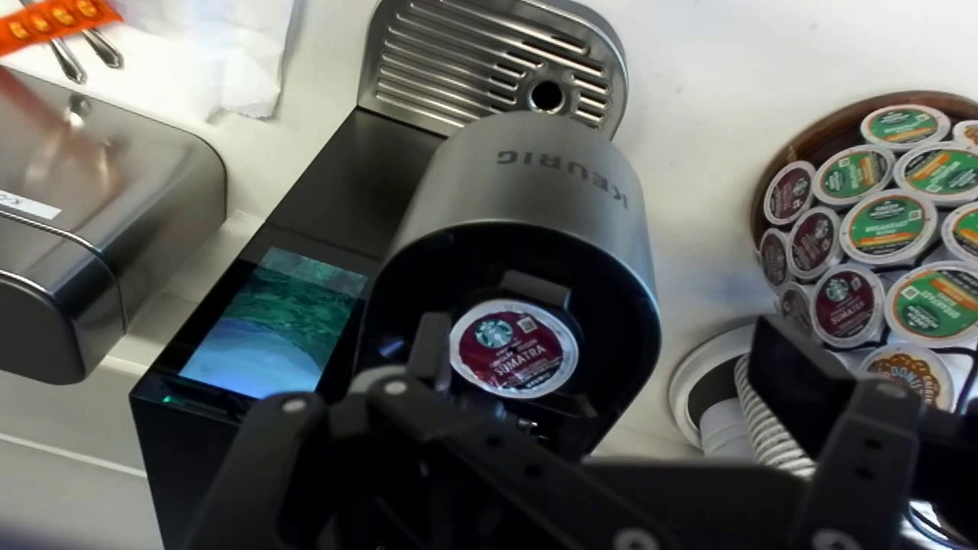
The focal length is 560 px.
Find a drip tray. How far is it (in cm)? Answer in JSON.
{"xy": [451, 64], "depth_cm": 41.4}
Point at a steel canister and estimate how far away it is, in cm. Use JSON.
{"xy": [131, 176], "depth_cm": 46.6}
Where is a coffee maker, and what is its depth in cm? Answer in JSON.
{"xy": [527, 183], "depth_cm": 21.0}
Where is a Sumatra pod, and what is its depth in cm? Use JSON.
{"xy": [514, 359], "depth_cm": 22.4}
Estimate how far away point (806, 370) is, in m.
0.13
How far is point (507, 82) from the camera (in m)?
0.42
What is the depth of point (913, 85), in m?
0.42
